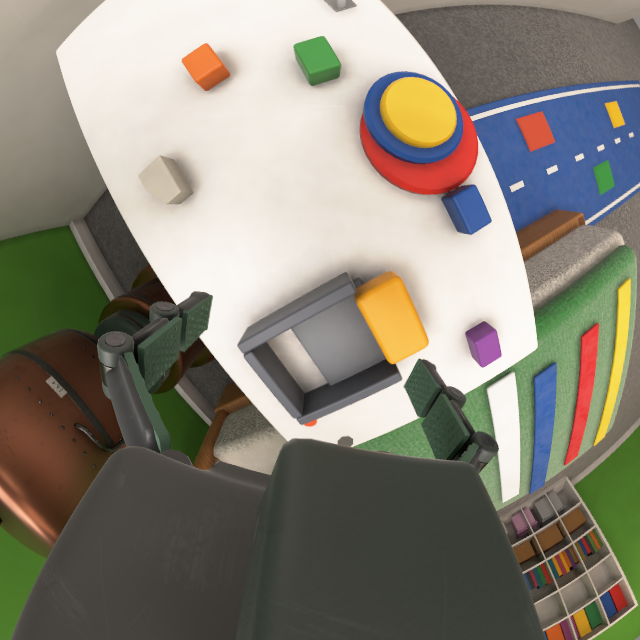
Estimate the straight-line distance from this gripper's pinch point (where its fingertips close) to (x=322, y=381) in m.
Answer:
0.201

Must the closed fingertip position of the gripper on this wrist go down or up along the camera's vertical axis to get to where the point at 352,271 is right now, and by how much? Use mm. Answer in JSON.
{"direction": "up", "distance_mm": 70}

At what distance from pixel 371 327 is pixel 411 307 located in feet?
0.155

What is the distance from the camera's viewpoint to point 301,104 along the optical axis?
0.232m

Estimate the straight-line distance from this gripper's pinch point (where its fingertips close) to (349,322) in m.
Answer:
0.149

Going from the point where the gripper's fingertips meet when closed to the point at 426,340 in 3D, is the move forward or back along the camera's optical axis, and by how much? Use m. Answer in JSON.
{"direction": "forward", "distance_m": 0.117}

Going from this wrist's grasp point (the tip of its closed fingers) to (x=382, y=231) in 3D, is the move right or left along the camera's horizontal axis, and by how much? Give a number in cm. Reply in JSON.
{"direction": "right", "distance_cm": 7.3}

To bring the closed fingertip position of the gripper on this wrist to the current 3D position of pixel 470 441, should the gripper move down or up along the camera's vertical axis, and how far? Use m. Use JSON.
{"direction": "down", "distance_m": 0.042}

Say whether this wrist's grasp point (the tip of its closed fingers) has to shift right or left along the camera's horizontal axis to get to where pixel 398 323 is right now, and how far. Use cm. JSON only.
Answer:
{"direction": "right", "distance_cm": 8.6}

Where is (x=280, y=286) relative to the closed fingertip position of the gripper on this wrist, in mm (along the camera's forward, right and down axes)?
(140, -42, -54)

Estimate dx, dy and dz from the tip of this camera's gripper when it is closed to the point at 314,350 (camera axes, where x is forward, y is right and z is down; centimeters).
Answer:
(15.7, -0.3, 2.1)

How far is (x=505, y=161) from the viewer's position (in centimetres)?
92.0

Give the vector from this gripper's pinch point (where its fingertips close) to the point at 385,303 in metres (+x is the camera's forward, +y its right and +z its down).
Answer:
(0.100, 0.070, -0.032)

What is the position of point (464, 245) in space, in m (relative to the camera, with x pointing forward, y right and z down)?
(0.290, 0.174, -0.090)

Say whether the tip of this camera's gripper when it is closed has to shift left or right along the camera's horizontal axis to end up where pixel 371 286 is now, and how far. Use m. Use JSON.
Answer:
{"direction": "right", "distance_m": 0.057}

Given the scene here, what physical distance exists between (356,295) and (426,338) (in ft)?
0.306

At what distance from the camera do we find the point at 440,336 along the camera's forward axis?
335mm

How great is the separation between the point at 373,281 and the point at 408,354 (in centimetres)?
9.1

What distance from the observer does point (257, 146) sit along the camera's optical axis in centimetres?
25.0

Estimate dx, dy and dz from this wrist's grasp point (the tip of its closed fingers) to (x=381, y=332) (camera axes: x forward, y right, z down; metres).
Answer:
(0.112, 0.069, -0.002)
